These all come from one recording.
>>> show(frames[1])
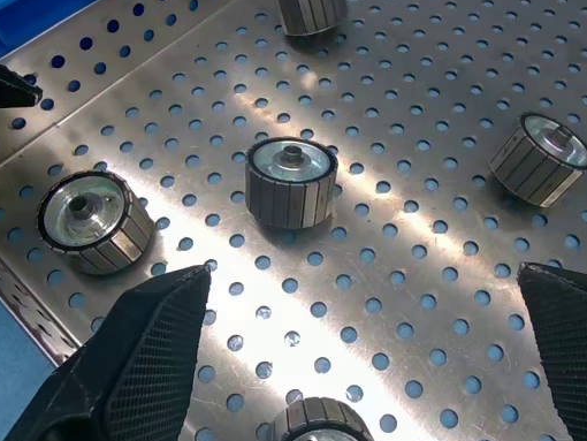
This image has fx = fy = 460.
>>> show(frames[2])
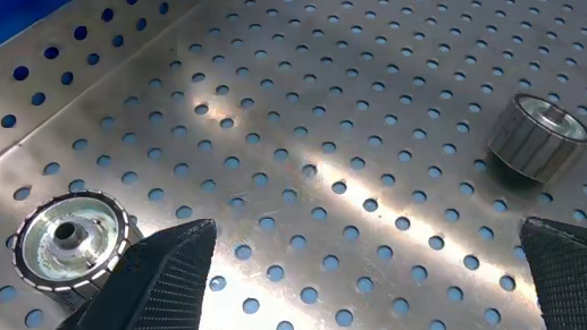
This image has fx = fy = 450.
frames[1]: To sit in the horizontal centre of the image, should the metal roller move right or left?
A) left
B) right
A
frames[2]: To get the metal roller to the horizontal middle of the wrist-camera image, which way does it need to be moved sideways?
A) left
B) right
A
